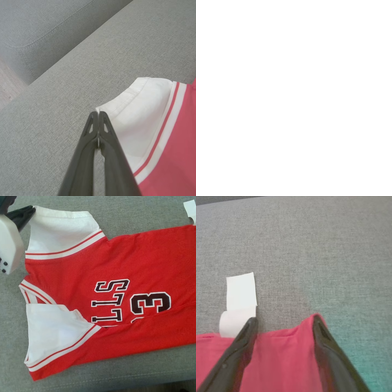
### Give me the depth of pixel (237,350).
The picture puts pixel (237,350) at a depth of 7.7 centimeters.

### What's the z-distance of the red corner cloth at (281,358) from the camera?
The distance between the camera and the red corner cloth at (281,358) comes out to 9.8 centimeters.

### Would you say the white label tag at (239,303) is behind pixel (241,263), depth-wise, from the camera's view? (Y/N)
N.

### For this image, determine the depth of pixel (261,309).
Seen from the camera, pixel (261,309) lies at a depth of 11.8 centimeters.

